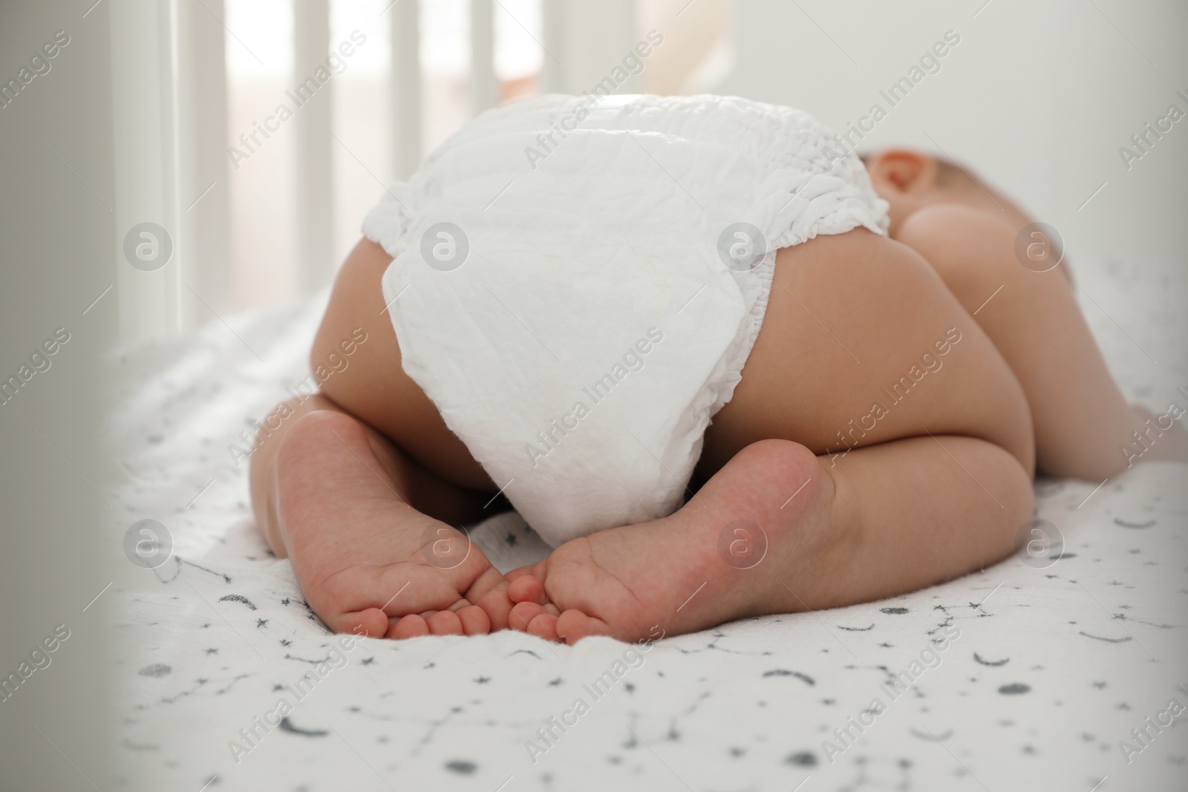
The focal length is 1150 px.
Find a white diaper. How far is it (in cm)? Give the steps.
Pixel: (603, 284)
Edges: (453, 430), (791, 109)
Apparent span = √((791 − 453)² + (430 − 109)²) = 466 px
Actual span ≈ 15.0 cm
Depth = focal length × actual span / apparent span = 1150 × 15.0 / 466 = 37.0 cm
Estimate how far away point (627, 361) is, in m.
0.356
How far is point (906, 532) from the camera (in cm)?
37.3
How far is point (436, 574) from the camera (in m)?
0.340
